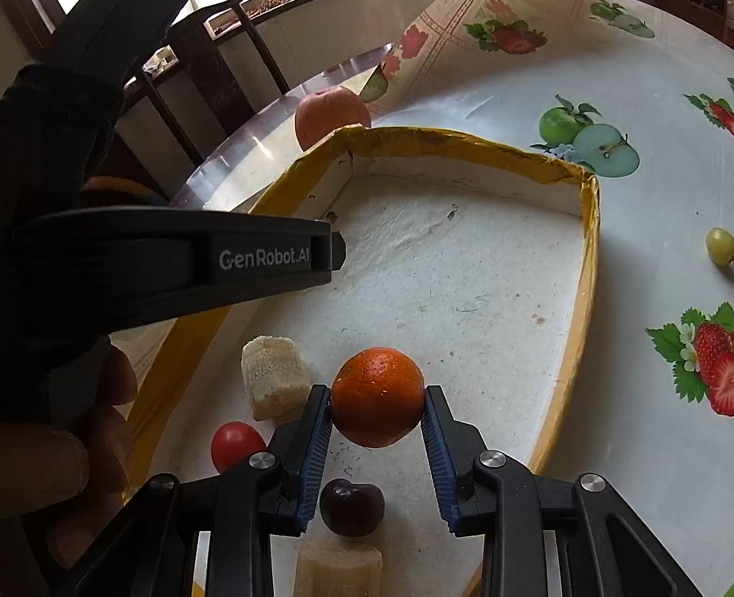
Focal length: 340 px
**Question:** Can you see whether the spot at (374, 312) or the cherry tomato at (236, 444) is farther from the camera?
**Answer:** spot at (374, 312)

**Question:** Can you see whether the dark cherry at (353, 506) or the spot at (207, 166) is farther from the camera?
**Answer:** spot at (207, 166)

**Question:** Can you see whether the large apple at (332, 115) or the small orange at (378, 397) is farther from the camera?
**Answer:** large apple

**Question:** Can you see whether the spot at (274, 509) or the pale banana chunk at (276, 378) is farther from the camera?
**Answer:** pale banana chunk at (276, 378)

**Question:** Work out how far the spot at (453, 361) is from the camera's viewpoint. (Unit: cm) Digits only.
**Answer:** 16.7

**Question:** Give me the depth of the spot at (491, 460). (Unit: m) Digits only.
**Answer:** 0.076

